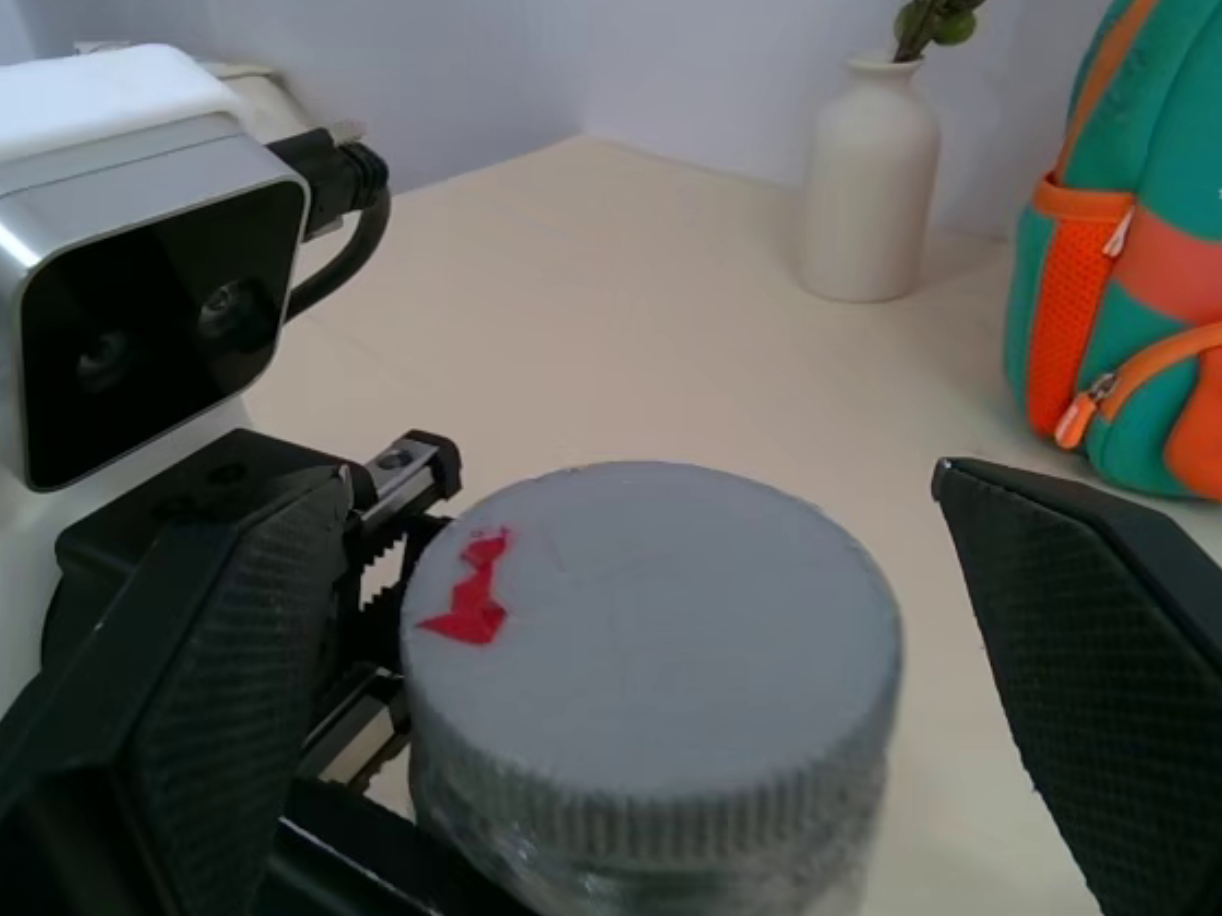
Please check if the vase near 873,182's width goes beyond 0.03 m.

yes

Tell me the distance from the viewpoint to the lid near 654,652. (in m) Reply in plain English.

Estimated at 0.076 m.

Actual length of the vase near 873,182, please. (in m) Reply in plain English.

It's 0.138 m long.

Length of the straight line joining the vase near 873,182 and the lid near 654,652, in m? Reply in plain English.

roughly 0.478 m

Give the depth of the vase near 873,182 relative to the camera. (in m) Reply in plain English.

I'd say 0.496 m.

